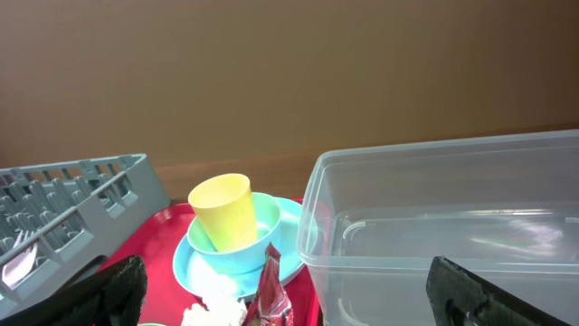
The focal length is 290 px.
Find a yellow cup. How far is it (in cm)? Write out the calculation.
Position in the image: (223, 220)
Opposite edges: (199, 218), (253, 207)
Size in the image = sqrt((253 - 199)^2 + (218 - 207)^2) = 55 px
Actual size: about 6.2 cm
Distance = focal length * actual size / size in the image = 290 * 6.2 / 55 = 32.7 cm
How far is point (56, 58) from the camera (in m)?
0.634
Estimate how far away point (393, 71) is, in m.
0.538
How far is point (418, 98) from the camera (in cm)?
55.3
